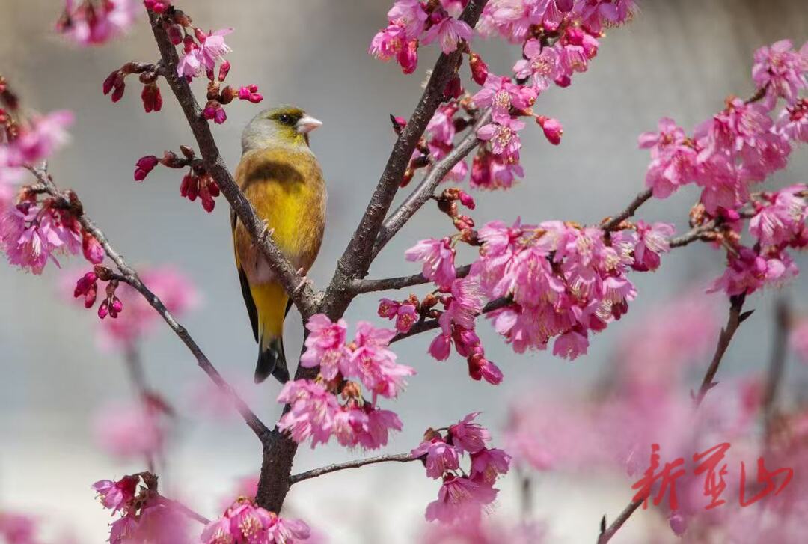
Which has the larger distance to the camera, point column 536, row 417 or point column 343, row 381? point column 536, row 417
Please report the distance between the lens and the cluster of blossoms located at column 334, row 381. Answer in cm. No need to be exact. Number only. 77
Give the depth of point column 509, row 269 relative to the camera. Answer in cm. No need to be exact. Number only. 76
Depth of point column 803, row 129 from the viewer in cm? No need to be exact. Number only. 80
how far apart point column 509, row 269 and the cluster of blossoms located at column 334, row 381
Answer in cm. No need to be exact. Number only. 10
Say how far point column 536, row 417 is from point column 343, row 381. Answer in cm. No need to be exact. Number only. 31
